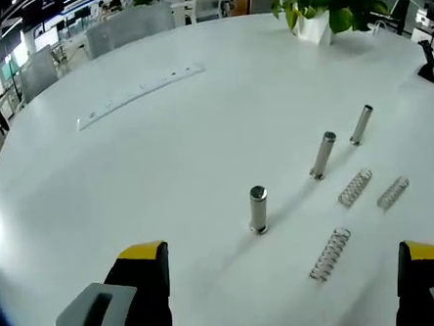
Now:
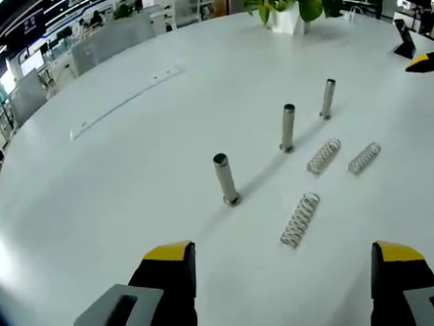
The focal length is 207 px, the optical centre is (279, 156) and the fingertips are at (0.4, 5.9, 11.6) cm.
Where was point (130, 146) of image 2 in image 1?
[143, 148]
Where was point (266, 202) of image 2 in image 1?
[294, 232]
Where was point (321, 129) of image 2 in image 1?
[350, 155]
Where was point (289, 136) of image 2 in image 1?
[323, 164]
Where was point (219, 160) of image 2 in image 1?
[257, 194]
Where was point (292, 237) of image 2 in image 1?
[321, 274]
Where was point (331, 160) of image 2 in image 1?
[361, 191]
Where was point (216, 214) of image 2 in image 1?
[241, 240]
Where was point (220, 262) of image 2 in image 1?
[245, 292]
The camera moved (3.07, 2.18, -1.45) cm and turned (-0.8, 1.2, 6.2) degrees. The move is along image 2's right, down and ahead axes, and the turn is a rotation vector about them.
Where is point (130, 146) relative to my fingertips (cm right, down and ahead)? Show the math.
Match in image 1: (143, 148)
Lens distortion: too large to triangulate
Depth ≈ 24.4 cm
Right of the camera ≈ -21.7 cm
Down from the camera ≈ -1.4 cm
Offset = (right, down, depth) - fingertips = (-21.7, -1.4, 24.4) - (0.4, 5.9, 11.6) = (-22.1, -7.3, 12.8) cm
Would closing now pinch that exact spot? no
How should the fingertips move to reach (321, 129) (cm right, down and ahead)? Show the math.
Match in image 1: (350, 155)
Lens distortion: too large to triangulate
Depth ≈ 27.1 cm
Right of the camera = (x - centre x) * depth / focal length = (321 - 279) * 27.1 / 207 = 5.5 cm
Down from the camera = (y - centre y) * depth / focal length = (129 - 156) * 27.1 / 207 = -3.5 cm
Offset = (right, down, depth) - fingertips = (5.5, -3.5, 27.1) - (0.4, 5.9, 11.6) = (5.1, -9.4, 15.5) cm
Would closing now pinch that exact spot? no
